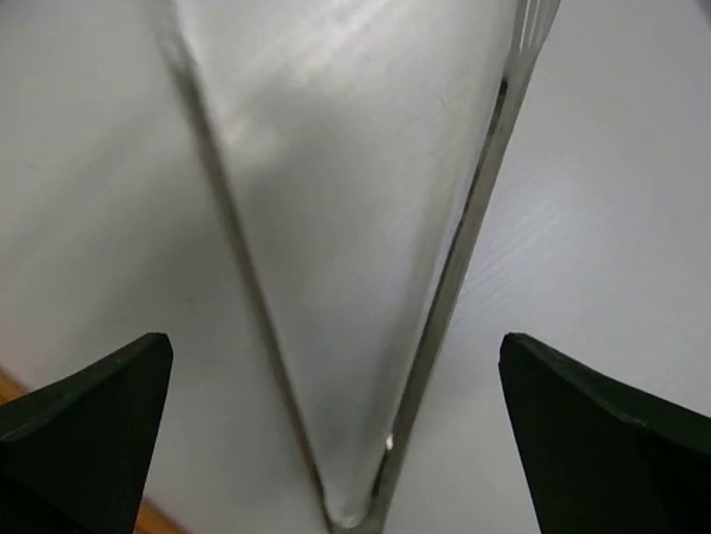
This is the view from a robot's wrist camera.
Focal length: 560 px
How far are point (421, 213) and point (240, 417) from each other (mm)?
~115 millimeters

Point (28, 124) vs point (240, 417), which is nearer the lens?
Point (28, 124) is closer.

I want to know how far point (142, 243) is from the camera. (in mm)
It's roughly 212 millimeters from the lens.

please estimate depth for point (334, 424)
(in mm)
The camera is 242 millimeters from point (334, 424).

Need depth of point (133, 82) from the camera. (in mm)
It's roughly 197 millimeters from the lens.

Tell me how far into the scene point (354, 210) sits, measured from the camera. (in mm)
The camera is 218 millimeters from point (354, 210).

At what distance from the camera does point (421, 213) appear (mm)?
The depth is 222 millimeters.

